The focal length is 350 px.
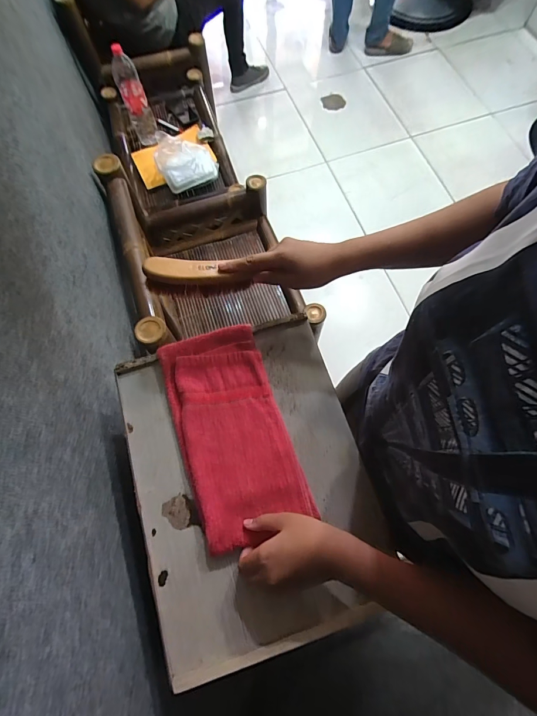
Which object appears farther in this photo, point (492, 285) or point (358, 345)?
point (358, 345)

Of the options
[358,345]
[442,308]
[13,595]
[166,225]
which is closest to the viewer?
[442,308]

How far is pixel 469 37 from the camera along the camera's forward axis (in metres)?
1.770

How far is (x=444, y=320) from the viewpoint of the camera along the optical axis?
243 millimetres

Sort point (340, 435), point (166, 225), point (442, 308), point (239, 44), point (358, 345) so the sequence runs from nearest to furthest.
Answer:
point (442, 308) → point (340, 435) → point (166, 225) → point (358, 345) → point (239, 44)

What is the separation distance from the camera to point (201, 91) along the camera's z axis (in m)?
1.391

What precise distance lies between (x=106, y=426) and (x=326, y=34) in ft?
7.499

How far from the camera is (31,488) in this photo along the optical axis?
12.90 inches

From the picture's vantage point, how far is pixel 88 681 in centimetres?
31.3

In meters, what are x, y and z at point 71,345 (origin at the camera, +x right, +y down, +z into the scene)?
(-0.289, -0.018, 0.507)

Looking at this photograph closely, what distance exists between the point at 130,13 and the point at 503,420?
1804 millimetres

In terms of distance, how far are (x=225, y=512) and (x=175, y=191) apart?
1157 mm

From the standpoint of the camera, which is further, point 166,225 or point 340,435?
point 166,225

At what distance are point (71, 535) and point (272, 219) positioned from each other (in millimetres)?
1620

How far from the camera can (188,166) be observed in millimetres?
1164

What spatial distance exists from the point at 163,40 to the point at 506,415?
1.820 m

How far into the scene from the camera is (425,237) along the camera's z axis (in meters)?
0.412

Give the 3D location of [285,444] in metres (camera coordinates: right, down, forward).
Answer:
(0.022, 0.116, 0.465)

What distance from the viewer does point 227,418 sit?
475 millimetres

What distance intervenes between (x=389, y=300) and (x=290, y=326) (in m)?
0.970

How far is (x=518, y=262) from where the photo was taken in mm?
205

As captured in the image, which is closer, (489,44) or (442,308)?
(442,308)

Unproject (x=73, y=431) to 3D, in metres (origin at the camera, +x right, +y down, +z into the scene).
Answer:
(-0.246, 0.093, 0.437)
